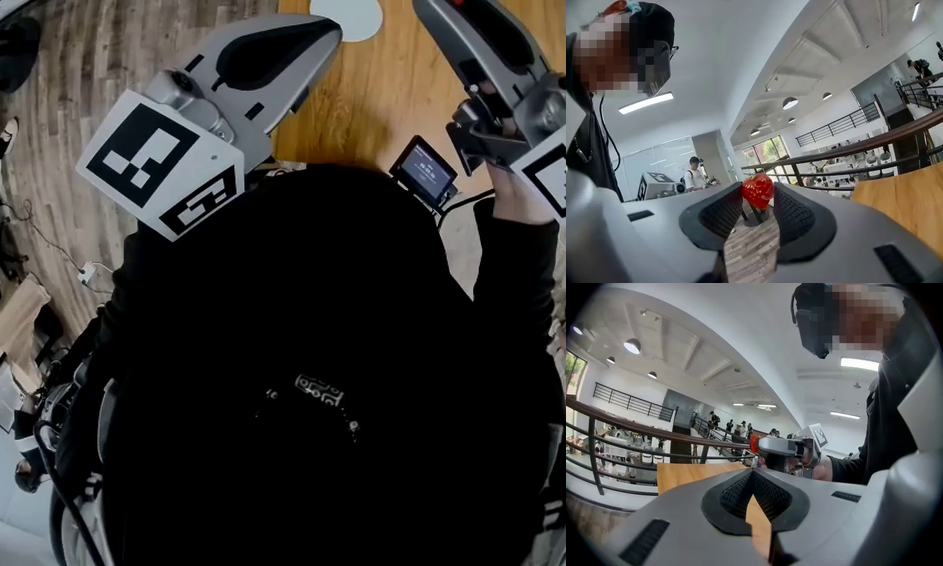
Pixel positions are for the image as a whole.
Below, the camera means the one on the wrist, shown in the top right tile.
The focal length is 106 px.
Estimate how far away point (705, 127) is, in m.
2.093
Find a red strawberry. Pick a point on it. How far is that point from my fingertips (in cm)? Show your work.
Where the fingertips would meet: at (750, 186), depth: about 10.7 cm
Red strawberry: at (758, 189), depth: about 9.5 cm
Forward = object depth - fingertip depth = 9.5 - 10.7 = -1.2 cm
Right of the fingertips: about 0.8 cm
Down from the fingertips: about -0.2 cm
Distance = sqrt(forward^2 + right^2 + down^2) = sqrt((-1.2)^2 + 0.8^2 + (-0.2)^2) = 1.5 cm
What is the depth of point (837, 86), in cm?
297.9
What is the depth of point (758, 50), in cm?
77.9
